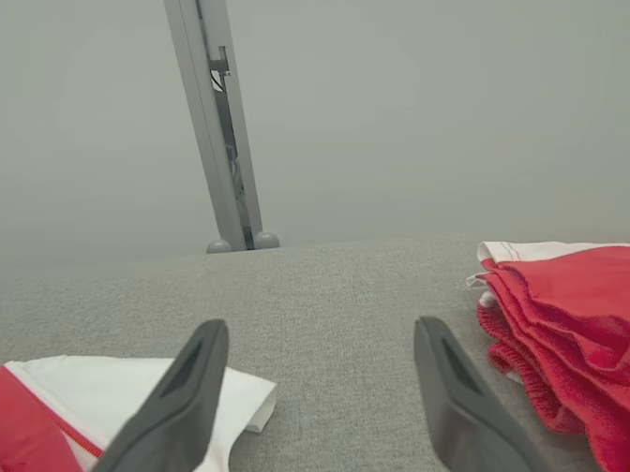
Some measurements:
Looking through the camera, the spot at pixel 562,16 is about 60.5 centimetres away.
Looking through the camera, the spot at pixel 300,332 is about 28.6 centimetres away.
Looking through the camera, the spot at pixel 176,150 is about 66.2 centimetres away.
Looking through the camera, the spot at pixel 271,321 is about 29.9 centimetres away.
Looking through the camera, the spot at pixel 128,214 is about 70.0 centimetres away.
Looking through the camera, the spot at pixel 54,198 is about 68.2 centimetres away.
